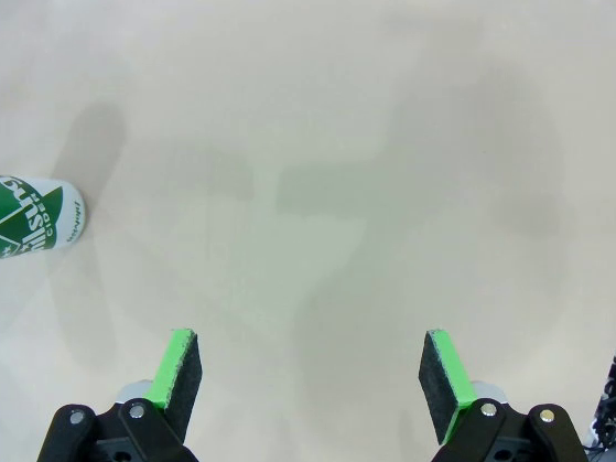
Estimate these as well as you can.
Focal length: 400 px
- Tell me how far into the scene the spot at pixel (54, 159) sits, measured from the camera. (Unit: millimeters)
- Estimated at 276 millimeters.
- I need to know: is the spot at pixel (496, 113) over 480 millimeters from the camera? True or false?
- False.
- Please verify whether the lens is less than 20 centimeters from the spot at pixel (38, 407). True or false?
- False.
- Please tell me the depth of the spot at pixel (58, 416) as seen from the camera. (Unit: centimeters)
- Roughly 8.4 centimeters.
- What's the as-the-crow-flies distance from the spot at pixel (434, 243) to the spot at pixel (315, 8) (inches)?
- The distance is about 7.8 inches.
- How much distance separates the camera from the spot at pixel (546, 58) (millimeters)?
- I'd estimate 272 millimeters.
